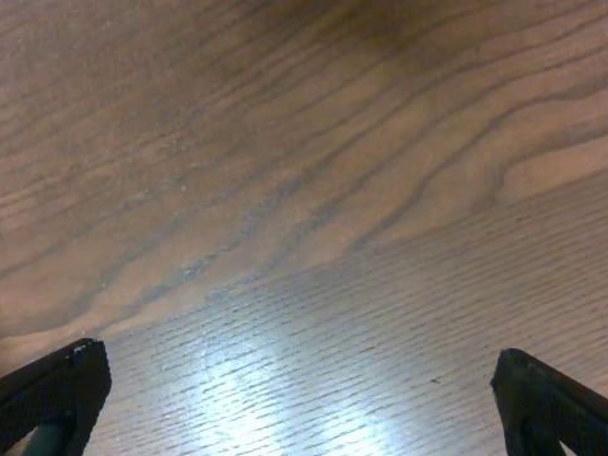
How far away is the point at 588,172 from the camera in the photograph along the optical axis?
0.665 ft

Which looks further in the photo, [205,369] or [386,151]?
[205,369]

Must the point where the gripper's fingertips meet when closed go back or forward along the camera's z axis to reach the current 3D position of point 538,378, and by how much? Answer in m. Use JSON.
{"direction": "back", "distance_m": 0.017}

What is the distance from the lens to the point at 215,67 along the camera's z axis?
201mm

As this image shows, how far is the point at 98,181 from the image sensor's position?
21.2 centimetres

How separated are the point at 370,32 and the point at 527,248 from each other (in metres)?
0.13

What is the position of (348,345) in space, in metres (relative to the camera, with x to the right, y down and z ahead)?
(0.024, 0.063, 0.221)

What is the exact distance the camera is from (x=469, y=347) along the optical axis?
0.22 metres

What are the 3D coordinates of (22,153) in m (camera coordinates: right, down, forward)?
(-0.148, -0.039, 0.211)

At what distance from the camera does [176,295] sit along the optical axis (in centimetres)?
22.0

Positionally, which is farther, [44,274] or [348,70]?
[44,274]

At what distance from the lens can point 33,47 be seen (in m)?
0.20

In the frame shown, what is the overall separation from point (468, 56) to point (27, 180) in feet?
0.76

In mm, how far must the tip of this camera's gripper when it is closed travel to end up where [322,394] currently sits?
143

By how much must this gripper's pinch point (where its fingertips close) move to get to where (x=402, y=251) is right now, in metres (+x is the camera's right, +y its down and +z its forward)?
(0.052, -0.022, 0.117)

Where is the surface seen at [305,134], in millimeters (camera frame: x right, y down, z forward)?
(1, -46, 205)

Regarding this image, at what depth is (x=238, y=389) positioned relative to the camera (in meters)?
0.23

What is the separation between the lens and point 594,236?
0.680 feet

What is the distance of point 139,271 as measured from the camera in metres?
0.22

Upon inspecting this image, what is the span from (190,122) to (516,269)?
0.597 ft

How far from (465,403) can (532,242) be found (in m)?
0.09

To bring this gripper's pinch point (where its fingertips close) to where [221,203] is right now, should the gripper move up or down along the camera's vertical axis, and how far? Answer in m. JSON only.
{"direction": "up", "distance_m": 0.047}

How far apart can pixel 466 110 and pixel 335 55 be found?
70mm

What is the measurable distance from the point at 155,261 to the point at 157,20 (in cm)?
12.1
